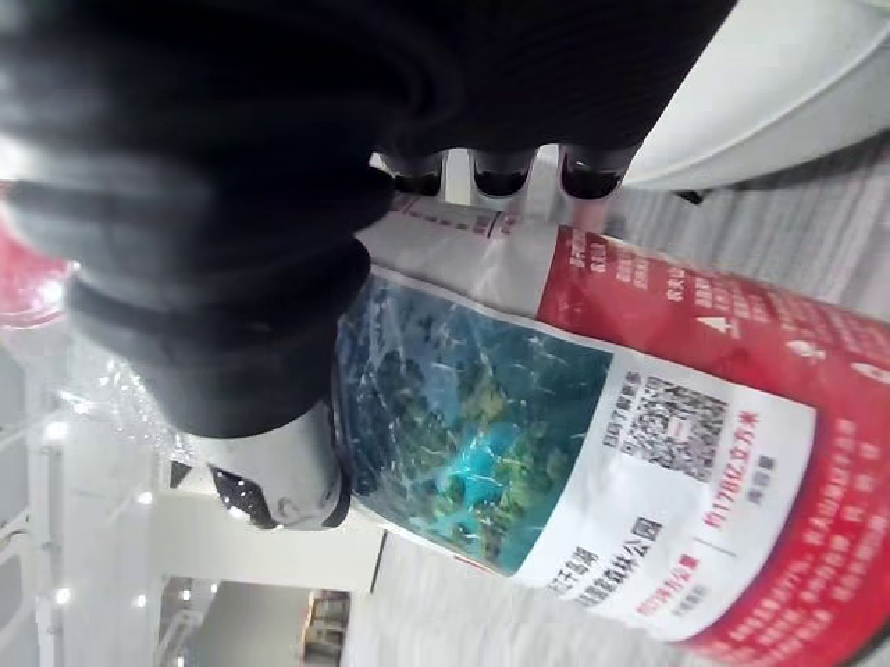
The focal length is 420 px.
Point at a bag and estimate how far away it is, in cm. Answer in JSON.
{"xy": [641, 434], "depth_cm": 6.5}
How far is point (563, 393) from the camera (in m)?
0.067
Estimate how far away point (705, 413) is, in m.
0.064
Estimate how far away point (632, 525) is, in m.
0.065
